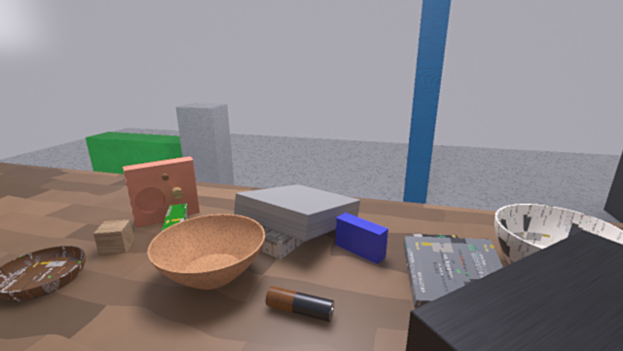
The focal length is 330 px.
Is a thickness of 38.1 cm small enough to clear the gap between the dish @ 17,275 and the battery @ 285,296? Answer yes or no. no
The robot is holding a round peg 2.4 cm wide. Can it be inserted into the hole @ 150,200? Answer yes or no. yes
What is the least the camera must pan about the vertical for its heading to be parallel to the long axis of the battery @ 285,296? about 71 degrees
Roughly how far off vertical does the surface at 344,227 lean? about 1 degree
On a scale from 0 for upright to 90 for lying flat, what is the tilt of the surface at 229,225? about 30 degrees
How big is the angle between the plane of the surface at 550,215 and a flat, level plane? about 79 degrees
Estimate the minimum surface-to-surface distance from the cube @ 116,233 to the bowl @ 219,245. about 7.8 cm
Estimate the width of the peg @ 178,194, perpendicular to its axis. about 1.5 cm
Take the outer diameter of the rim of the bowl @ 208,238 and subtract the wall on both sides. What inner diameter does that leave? about 12.8 cm
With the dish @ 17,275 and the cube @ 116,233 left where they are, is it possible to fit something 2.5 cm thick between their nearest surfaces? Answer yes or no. no
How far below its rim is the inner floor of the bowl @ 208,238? about 4.3 cm
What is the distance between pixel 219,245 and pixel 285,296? about 14.4 cm
